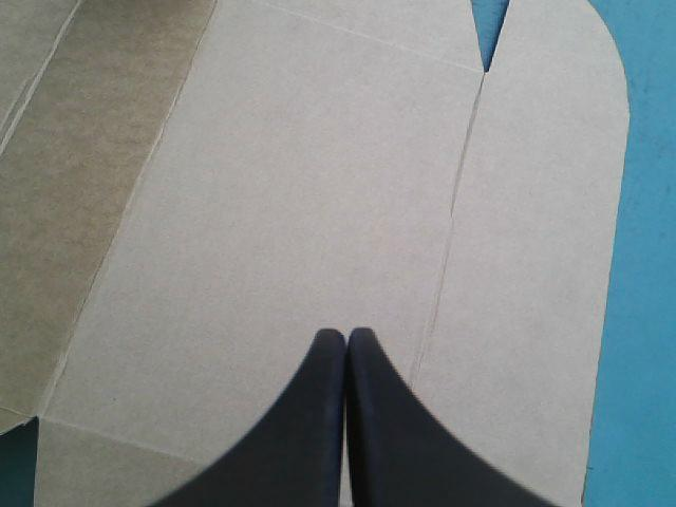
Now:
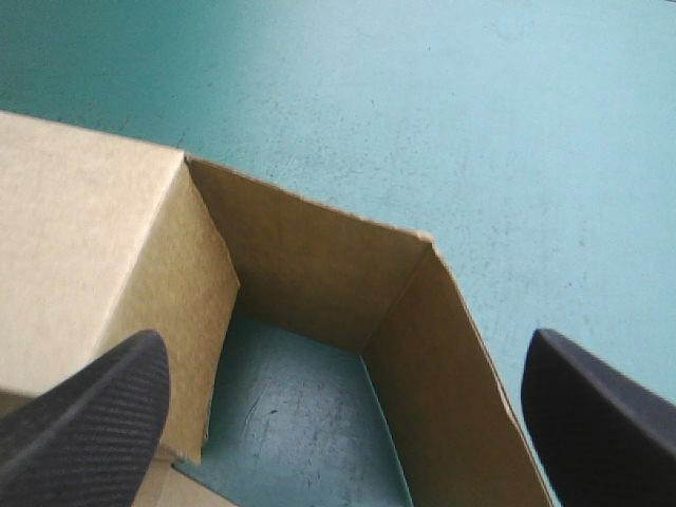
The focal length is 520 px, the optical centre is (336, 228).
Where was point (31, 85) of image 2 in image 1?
out of view
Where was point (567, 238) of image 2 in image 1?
out of view
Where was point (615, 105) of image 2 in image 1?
out of view
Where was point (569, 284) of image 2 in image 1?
out of view
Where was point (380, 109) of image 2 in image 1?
out of view
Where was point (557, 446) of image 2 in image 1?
on the gripper
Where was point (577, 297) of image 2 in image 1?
out of view
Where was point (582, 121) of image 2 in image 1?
out of view
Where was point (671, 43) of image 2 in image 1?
out of view
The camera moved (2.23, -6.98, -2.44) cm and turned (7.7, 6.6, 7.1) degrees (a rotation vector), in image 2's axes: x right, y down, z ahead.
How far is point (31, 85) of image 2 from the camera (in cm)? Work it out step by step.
Same point in image 1: out of view, so can't triangulate
Depth ≈ 43.1 cm
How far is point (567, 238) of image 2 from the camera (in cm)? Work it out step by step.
Same point in image 1: out of view, so can't triangulate
Depth ≈ 42.3 cm
